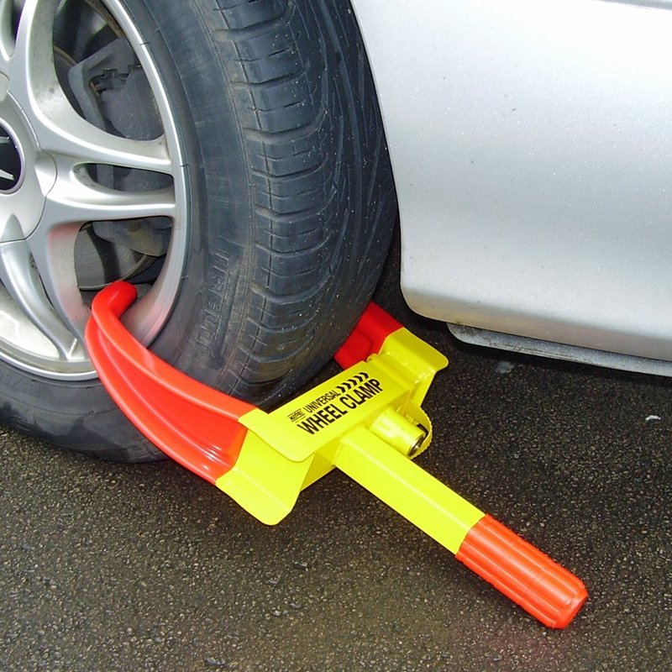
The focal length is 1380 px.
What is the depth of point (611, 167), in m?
1.000
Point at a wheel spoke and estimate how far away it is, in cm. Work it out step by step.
Location: (100, 202)
Endpoints: (46, 202), (174, 203)
Size in pixels = sqrt((174 - 46)**2 + (203 - 202)**2) = 128 px
Actual size ~ 10.8 cm
Distance = focal length * actual size / size in pixels = 1380 * 10.8 / 128 = 116.4 cm
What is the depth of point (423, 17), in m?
0.988
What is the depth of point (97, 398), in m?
1.251
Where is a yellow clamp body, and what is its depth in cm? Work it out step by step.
Location: (354, 442)
Endpoints: (216, 482), (430, 434)
Size in pixels = sqrt((430 - 216)**2 + (482 - 434)**2) = 219 px
Actual size ~ 18.7 cm
Distance = focal length * actual size / size in pixels = 1380 * 18.7 / 219 = 117.8 cm
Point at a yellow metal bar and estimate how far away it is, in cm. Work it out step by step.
Location: (407, 487)
Endpoints: (342, 440), (468, 531)
Size in pixels = sqrt((468 - 342)**2 + (531 - 440)**2) = 155 px
Actual size ~ 13.0 cm
Distance = focal length * actual size / size in pixels = 1380 * 13.0 / 155 = 115.7 cm
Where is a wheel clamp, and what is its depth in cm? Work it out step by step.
Location: (324, 440)
Endpoints: (86, 333), (586, 595)
Size in pixels = sqrt((586 - 86)**2 + (595 - 333)**2) = 564 px
Actual size ~ 48.4 cm
Distance = focal length * actual size / size in pixels = 1380 * 48.4 / 564 = 118.4 cm
